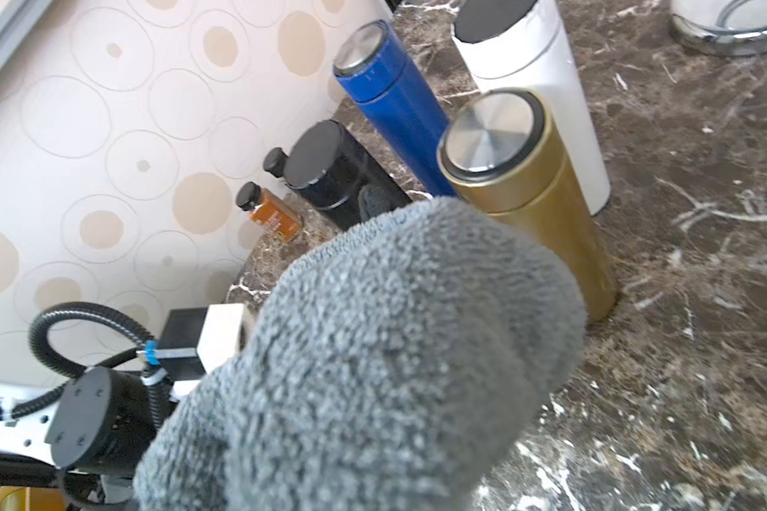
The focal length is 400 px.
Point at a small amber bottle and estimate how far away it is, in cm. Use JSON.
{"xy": [272, 214], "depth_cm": 62.1}
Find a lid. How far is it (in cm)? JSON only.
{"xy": [494, 132], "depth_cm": 21.6}
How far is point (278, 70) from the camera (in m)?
0.742
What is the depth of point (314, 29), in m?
0.767
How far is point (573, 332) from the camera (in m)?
0.089
